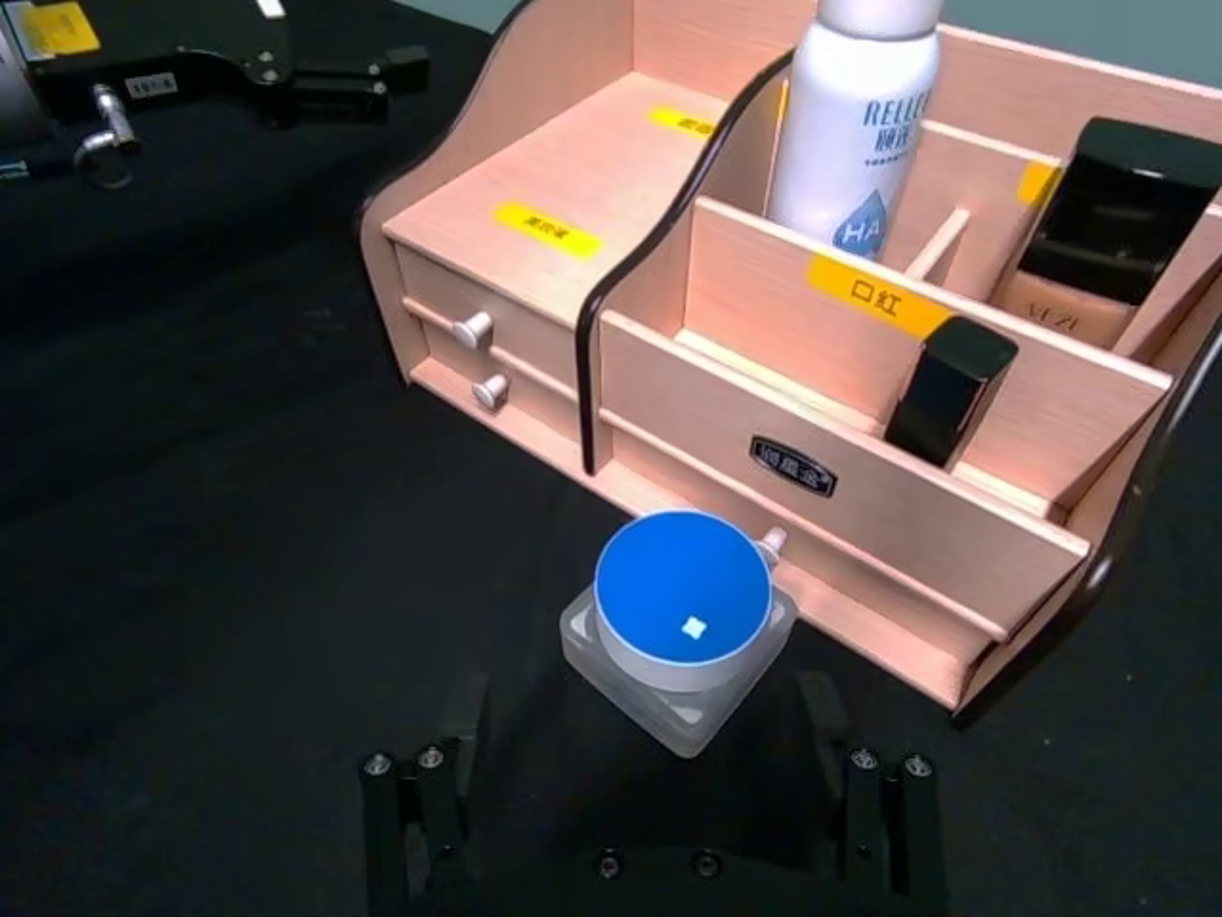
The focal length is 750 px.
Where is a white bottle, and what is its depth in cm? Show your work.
Location: (858, 115)
Opposite edges: (789, 95), (917, 133)
Span in pixels = sqrt((917 - 789)**2 + (133 - 95)**2) = 134 px
Actual span ~ 4.2 cm
Distance = focal length * actual span / span in pixels = 750 * 4.2 / 134 = 23.5 cm
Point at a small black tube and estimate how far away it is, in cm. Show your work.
Location: (948, 386)
Opposite edges: (909, 452), (983, 327)
Span in pixels = sqrt((983 - 909)**2 + (452 - 327)**2) = 145 px
Actual span ~ 4.0 cm
Distance = focal length * actual span / span in pixels = 750 * 4.0 / 145 = 20.7 cm
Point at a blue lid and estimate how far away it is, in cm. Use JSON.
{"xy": [686, 604], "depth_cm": 23.3}
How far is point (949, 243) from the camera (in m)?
0.263
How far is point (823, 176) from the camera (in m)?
0.243
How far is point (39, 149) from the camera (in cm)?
31.1
